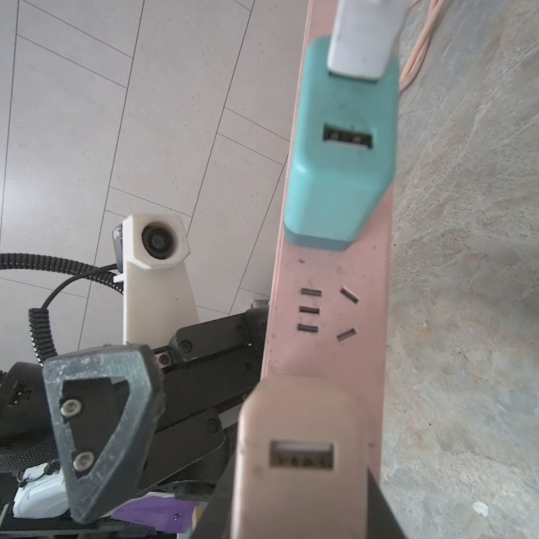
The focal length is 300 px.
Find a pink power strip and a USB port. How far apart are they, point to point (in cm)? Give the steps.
Pink power strip: pixel (329, 289), depth ≈ 10.5 cm
USB port: pixel (339, 135), depth ≈ 7.4 cm
Gap across the image ≈ 3.6 cm
Depth gap = 10.5 - 7.4 = 3.1 cm
Distance = sqrt(gap across the image^2 + depth gap^2) = sqrt(3.6^2 + 3.1^2) = 4.8 cm
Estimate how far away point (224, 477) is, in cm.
7.8
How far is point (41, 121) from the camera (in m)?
0.432
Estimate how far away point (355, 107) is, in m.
0.075
